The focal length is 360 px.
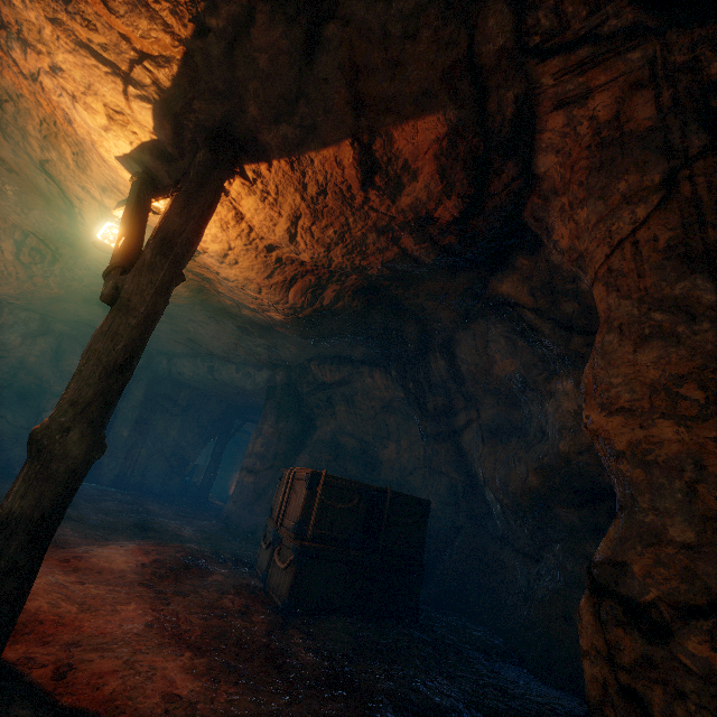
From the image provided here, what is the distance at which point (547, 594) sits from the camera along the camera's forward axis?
4.88m

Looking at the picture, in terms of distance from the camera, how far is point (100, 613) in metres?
3.31

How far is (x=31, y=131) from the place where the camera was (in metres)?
5.03

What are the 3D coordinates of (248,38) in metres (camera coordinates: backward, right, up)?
(-3.14, -0.97, 2.80)

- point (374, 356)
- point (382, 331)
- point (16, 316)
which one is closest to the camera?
point (382, 331)

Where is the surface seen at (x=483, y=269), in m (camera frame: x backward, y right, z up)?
(-5.68, 1.98, 1.41)

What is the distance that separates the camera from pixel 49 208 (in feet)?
21.7

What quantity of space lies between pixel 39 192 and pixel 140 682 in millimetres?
7643

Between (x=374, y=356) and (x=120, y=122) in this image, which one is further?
(x=374, y=356)

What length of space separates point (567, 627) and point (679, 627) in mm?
3639

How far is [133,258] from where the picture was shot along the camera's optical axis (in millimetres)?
3412

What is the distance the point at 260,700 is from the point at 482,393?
21.7ft

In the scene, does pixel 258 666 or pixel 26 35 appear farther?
pixel 26 35

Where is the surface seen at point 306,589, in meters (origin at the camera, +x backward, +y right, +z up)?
(-4.51, -0.66, -2.91)

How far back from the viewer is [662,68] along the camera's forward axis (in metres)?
2.47

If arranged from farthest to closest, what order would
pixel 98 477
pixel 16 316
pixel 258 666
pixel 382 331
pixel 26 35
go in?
pixel 98 477 > pixel 16 316 > pixel 382 331 > pixel 26 35 > pixel 258 666

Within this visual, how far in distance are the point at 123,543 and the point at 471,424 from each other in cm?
695

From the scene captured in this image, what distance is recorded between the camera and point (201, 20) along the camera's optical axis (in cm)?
303

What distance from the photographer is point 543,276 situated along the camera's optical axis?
15.8 feet

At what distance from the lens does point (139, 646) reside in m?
2.87

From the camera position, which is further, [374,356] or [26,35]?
[374,356]

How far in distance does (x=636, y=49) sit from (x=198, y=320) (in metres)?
10.3

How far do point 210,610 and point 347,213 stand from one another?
4.90 m
